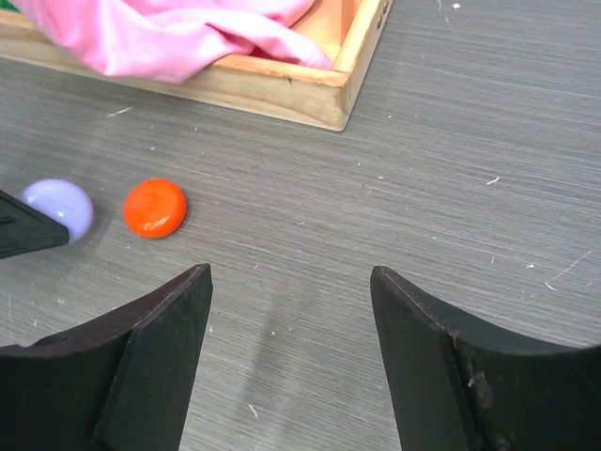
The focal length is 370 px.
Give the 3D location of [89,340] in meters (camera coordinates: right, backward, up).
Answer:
(-0.041, -0.073, -0.022)

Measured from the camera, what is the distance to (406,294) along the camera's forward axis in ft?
0.355

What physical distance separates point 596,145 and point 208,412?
1.179 ft

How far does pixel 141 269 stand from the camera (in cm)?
28.5

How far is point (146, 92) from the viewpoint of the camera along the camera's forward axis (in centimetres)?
36.2

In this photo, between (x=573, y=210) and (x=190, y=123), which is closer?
(x=573, y=210)

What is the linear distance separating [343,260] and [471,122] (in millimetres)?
169

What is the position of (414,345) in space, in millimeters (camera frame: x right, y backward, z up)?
(31, -97, -30)

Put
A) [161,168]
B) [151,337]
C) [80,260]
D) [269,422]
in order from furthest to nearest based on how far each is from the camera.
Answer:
1. [161,168]
2. [80,260]
3. [269,422]
4. [151,337]

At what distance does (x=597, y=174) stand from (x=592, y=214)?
0.124 feet

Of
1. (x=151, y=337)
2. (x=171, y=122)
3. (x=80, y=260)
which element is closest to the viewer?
(x=151, y=337)

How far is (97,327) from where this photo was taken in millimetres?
84

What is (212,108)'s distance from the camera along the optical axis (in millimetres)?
346

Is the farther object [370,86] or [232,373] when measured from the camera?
[370,86]

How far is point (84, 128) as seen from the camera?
349 mm

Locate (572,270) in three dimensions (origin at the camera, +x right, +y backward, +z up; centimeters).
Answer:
(19.5, -25.7, -2.8)

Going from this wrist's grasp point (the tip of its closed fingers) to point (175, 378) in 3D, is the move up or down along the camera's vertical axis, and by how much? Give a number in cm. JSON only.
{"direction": "down", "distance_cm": 2.6}

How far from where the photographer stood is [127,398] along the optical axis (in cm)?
7.7

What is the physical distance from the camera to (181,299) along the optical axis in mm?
113

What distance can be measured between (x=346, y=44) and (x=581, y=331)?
26.5 centimetres

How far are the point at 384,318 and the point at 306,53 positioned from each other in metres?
0.247

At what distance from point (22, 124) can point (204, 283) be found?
1.120 ft

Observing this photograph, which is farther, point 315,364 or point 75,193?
point 75,193

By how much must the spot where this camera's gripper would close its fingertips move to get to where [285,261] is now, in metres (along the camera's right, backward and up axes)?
(-0.005, -0.128, -0.006)

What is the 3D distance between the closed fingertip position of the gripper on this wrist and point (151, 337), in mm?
69

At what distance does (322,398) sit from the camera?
0.777 feet

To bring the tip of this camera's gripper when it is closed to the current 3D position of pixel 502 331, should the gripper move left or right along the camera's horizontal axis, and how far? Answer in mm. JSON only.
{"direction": "right", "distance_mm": 48}
